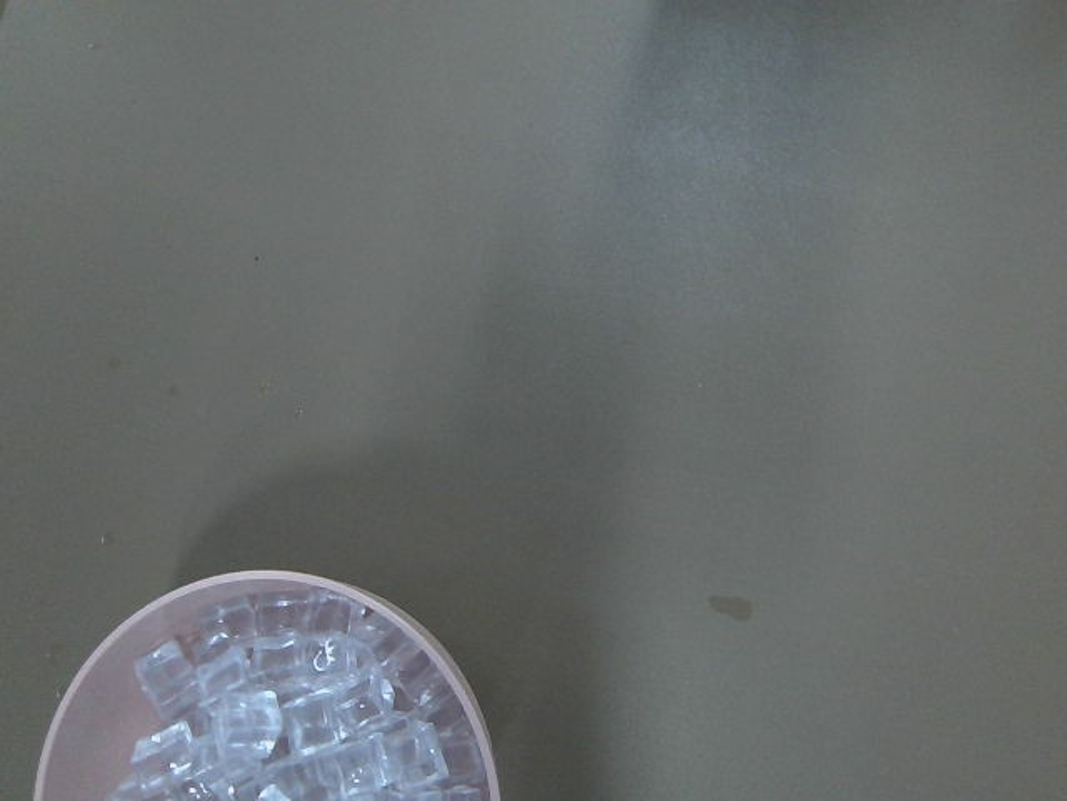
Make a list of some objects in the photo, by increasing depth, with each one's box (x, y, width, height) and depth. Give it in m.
- clear plastic cube: [372, 721, 76, 68], 0.346 m
- clear plastic cube: [315, 739, 73, 59], 0.347 m
- pink bowl: [33, 571, 467, 230], 0.347 m
- clear plastic cube: [418, 693, 52, 43], 0.347 m
- clear plastic cube: [440, 736, 45, 48], 0.347 m
- clear plastic cube: [212, 691, 70, 68], 0.348 m
- clear plastic cube: [282, 688, 56, 65], 0.349 m
- clear plastic cube: [130, 721, 63, 68], 0.352 m
- clear plastic cube: [335, 669, 57, 70], 0.353 m
- clear plastic cube: [298, 634, 77, 49], 0.355 m
- clear plastic cube: [382, 639, 55, 60], 0.355 m
- clear plastic cube: [195, 647, 53, 52], 0.356 m
- clear plastic cube: [135, 641, 65, 82], 0.357 m
- clear plastic cube: [248, 632, 55, 52], 0.358 m
- clear plastic cube: [307, 591, 58, 43], 0.362 m
- clear plastic cube: [195, 596, 60, 66], 0.365 m
- clear plastic cube: [255, 591, 57, 45], 0.369 m

